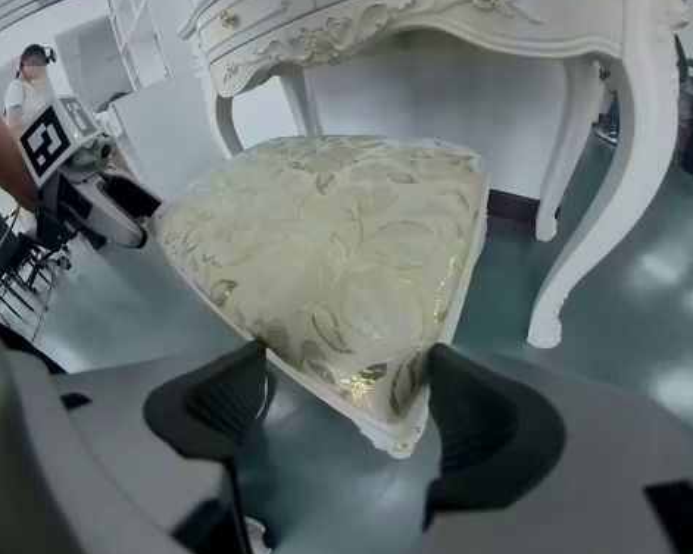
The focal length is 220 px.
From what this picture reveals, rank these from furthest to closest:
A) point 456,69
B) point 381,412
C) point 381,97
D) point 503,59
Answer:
1. point 381,97
2. point 456,69
3. point 503,59
4. point 381,412

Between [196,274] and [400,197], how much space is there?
124 millimetres

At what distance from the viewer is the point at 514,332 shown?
487mm

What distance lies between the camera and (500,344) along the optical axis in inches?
19.20

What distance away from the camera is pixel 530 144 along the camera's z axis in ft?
1.48

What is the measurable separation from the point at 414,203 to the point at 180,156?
147.1 centimetres

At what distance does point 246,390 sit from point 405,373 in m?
0.06

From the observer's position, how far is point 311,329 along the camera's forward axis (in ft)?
0.29

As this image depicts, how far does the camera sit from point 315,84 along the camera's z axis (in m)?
0.66

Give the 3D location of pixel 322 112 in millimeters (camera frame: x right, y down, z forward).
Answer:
(-100, -662, 745)

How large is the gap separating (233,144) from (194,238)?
2.095 feet

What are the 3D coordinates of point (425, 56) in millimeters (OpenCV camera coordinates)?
(228, -615, 420)

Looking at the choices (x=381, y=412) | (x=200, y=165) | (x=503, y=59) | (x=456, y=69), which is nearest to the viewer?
(x=381, y=412)

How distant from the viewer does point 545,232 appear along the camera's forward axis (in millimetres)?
535

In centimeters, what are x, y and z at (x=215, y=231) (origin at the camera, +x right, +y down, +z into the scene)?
(-7.9, -2.5, 12.1)

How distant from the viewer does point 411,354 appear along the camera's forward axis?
8.0cm

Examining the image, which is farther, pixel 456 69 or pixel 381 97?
pixel 381 97

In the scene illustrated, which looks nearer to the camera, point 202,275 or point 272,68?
point 202,275

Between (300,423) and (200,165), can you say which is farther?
(200,165)

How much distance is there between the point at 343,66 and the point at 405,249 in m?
0.84

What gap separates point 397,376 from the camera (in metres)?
0.08

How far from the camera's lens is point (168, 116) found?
802 millimetres

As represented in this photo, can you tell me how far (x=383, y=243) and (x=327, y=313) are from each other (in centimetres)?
4.2
